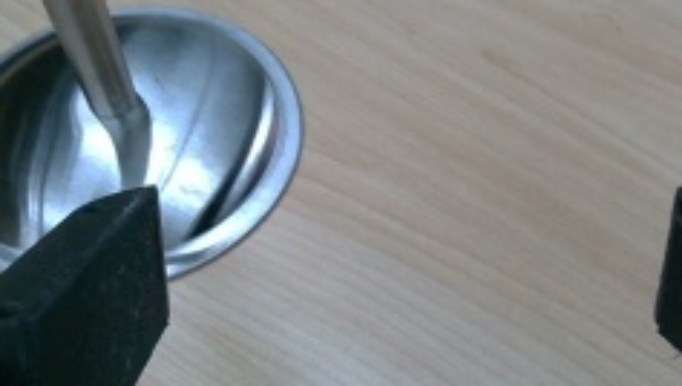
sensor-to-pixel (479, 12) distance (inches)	12.3
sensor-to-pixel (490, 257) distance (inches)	9.3
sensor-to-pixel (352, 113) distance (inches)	10.8
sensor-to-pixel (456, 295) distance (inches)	9.0
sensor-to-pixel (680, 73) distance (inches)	11.5
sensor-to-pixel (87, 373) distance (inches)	3.0
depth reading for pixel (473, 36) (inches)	11.9
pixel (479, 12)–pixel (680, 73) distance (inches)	4.0
